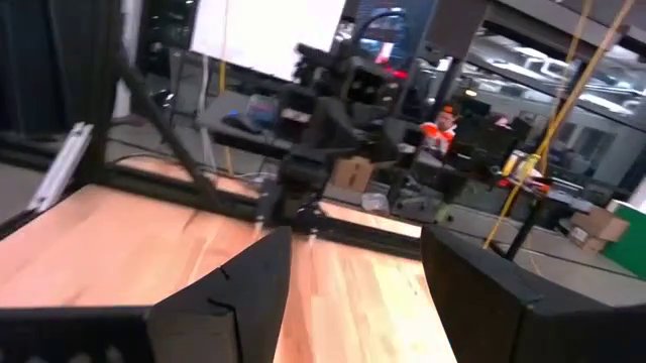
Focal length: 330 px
Operator: Work out which of the spot at pixel (x=539, y=46) and the spot at pixel (x=143, y=303) is closer to the camera.
A. the spot at pixel (x=143, y=303)
B. the spot at pixel (x=539, y=46)
Robot: A
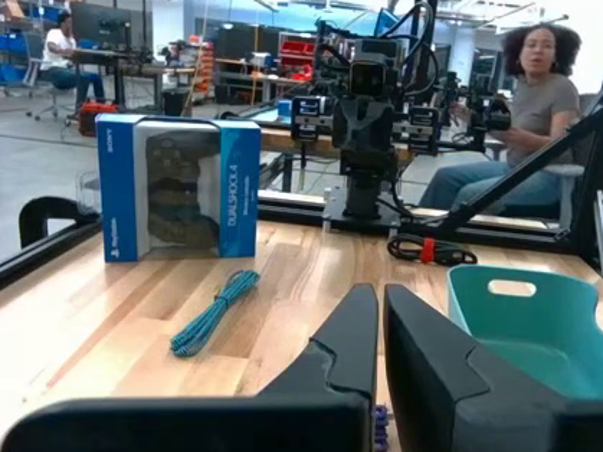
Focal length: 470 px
Operator: Work out which of the spot at pixel (x=15, y=236) and the spot at pixel (x=61, y=326) is closer to the camera.
A. the spot at pixel (x=15, y=236)
B. the spot at pixel (x=61, y=326)
Robot: B
